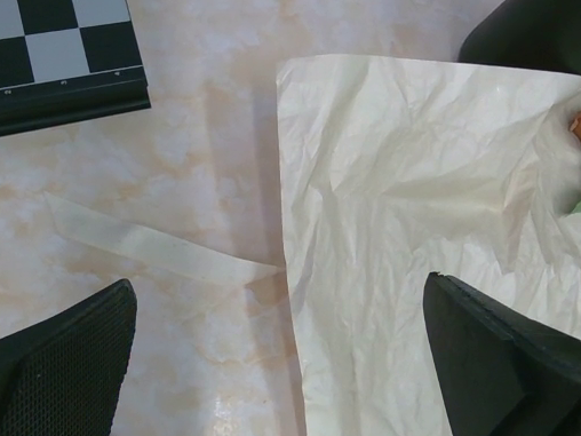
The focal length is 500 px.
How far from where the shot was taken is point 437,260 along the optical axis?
1.222ft

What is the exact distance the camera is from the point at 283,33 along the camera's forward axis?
415 mm

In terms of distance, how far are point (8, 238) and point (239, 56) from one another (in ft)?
0.725

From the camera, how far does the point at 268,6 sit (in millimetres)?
418

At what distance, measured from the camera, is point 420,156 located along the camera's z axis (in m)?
0.349

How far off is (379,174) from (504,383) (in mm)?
259

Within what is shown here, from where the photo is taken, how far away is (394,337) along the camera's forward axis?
35.6 cm

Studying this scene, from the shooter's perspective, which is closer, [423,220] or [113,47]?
[113,47]

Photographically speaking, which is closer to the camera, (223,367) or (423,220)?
(223,367)

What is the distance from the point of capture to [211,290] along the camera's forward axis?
35.7 cm

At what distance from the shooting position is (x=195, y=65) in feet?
1.291

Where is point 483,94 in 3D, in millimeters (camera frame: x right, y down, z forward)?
(133, -85, 342)

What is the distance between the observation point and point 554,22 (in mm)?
333

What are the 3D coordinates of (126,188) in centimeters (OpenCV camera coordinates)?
(-12.0, -2.2, 36.1)

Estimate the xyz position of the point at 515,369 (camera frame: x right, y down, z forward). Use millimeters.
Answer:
(42, 28, 92)

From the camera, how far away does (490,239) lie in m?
0.387

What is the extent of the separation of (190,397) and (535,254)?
288mm

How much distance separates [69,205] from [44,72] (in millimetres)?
91

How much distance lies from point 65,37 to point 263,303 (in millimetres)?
232

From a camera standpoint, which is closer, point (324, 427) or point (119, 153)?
point (324, 427)

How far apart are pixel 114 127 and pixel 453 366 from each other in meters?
0.318
